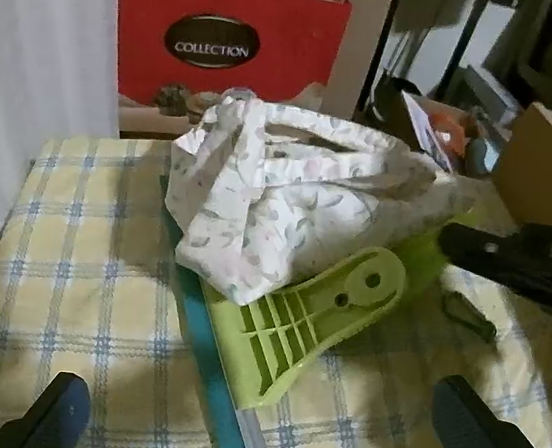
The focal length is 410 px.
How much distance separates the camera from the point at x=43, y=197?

Close to 23.9 centimetres.

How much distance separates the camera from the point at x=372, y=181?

Close to 22.8 centimetres.

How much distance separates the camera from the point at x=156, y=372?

Close to 18.1 centimetres.

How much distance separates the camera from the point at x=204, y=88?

Close to 52.7 centimetres.

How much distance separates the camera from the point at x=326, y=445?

Close to 17.1 centimetres.

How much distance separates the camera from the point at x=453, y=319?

Close to 23.8 centimetres.

